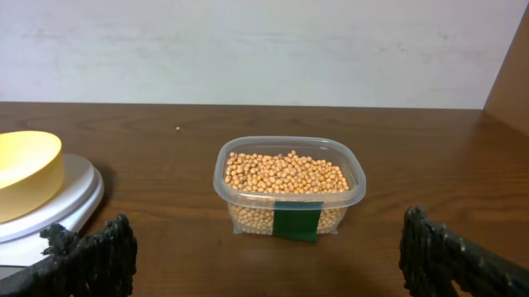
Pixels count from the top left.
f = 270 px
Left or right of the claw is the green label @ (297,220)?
right
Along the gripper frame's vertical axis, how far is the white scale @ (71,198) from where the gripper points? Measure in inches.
3.9 in down
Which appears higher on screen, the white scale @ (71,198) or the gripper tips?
the white scale @ (71,198)
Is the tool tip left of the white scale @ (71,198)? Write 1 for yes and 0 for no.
0
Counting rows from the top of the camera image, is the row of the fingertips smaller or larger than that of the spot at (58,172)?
larger
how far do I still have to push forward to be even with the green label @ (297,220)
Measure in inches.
roughly 5.7 in
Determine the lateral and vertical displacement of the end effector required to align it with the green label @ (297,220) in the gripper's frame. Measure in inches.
1.4 in right / 4.3 in down
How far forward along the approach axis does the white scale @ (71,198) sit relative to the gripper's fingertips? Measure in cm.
roughly 16.5 cm
